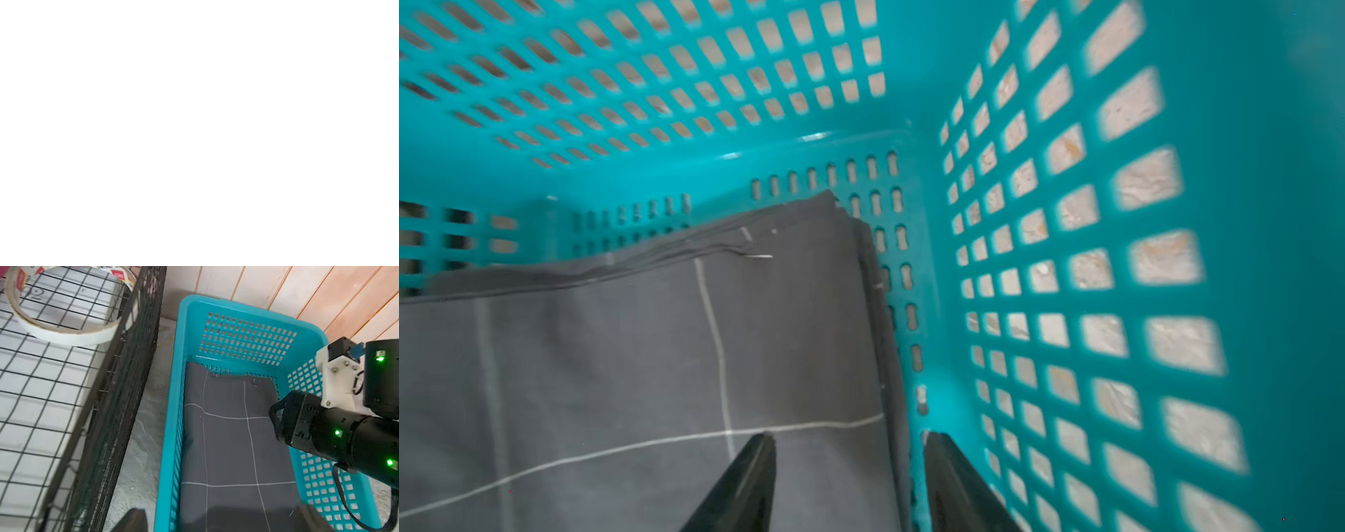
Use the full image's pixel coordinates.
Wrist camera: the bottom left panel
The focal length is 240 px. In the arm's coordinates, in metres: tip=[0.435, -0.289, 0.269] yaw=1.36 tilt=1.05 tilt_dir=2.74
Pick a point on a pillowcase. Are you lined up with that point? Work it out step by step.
Pillowcase: pixel (232, 449)
Spot straight below the gripper: (172, 525)
Offset right in the image ≈ 0.084 m
Offset up in the image ≈ 0.090 m
Image right, in the arm's axes = (cos(yaw), sin(yaw)) = (cos(1.36), sin(1.36)) = (0.209, 0.978)
Image up, in the arm's axes = (-sin(yaw), cos(yaw)) = (-0.978, 0.209)
Move = offset right × image right + offset up × image up = 0.084 × (0.209, 0.978) + 0.090 × (-0.978, 0.209) = (-0.070, 0.101) m
Target = tip + move = (0.435, -0.289) + (-0.070, 0.101) = (0.365, -0.188) m
Distance to move = √((-0.070)² + 0.101²) = 0.123 m
Lined up (within 0.02 m)? 0.123 ≥ 0.02, so no
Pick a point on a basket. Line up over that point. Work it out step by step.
Basket: pixel (172, 419)
Spot straight below the gripper: (172, 525)
Offset right in the image ≈ -0.010 m
Offset up in the image ≈ 0.096 m
Image right, in the arm's axes = (cos(yaw), sin(yaw)) = (cos(1.36), sin(1.36)) = (0.209, 0.978)
Image up, in the arm's axes = (-sin(yaw), cos(yaw)) = (-0.978, 0.209)
Move = offset right × image right + offset up × image up = -0.010 × (0.209, 0.978) + 0.096 × (-0.978, 0.209) = (-0.096, 0.010) m
Target = tip + move = (0.435, -0.289) + (-0.096, 0.010) = (0.339, -0.279) m
Distance to move = √((-0.096)² + 0.010²) = 0.097 m
Lined up to begin with (within 0.02 m)? 0.097 ≥ 0.02, so no
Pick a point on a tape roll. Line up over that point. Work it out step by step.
Tape roll: pixel (71, 299)
Spot straight below the gripper: (172, 525)
Offset right in the image ≈ -0.104 m
Offset up in the image ≈ 0.135 m
Image right, in the arm's axes = (cos(yaw), sin(yaw)) = (cos(1.36), sin(1.36)) = (0.209, 0.978)
Image up, in the arm's axes = (-sin(yaw), cos(yaw)) = (-0.978, 0.209)
Move = offset right × image right + offset up × image up = -0.104 × (0.209, 0.978) + 0.135 × (-0.978, 0.209) = (-0.154, -0.073) m
Target = tip + move = (0.435, -0.289) + (-0.154, -0.073) = (0.281, -0.362) m
Distance to move = √((-0.154)² + (-0.073)²) = 0.170 m
Lined up to begin with (within 0.02 m)? 0.170 ≥ 0.02, so no
